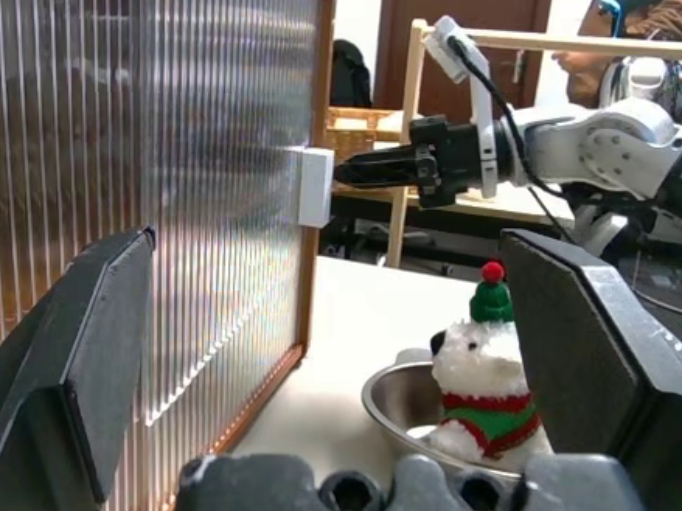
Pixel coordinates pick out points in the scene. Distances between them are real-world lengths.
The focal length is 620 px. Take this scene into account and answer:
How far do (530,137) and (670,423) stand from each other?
40.7 cm

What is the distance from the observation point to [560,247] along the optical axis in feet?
0.328

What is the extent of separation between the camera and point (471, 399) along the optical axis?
39.6cm

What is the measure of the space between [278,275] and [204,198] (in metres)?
0.152

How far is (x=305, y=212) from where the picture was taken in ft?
1.535

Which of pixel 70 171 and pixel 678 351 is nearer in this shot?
pixel 678 351

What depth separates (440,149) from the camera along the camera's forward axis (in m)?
0.462

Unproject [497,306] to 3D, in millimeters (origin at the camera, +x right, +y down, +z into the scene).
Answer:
(96, 31, 389)

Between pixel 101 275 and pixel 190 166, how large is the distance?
0.741 ft

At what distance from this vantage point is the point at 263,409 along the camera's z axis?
445 millimetres

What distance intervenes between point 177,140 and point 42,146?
0.261ft

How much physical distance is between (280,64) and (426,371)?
23.9 cm

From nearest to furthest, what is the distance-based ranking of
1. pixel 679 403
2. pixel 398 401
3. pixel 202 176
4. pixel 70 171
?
pixel 679 403
pixel 70 171
pixel 202 176
pixel 398 401

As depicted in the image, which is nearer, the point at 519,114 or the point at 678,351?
the point at 678,351

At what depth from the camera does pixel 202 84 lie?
296 millimetres

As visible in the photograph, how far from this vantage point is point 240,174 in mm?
360

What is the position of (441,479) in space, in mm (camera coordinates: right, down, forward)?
(10, 23, 64)

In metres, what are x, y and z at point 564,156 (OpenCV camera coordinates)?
(0.159, -0.072, 0.446)

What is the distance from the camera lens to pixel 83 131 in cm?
22.7

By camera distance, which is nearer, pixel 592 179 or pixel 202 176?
pixel 202 176

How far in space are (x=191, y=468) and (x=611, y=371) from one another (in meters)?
0.050

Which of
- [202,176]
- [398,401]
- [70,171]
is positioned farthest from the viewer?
[398,401]

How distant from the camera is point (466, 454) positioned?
37.7 centimetres
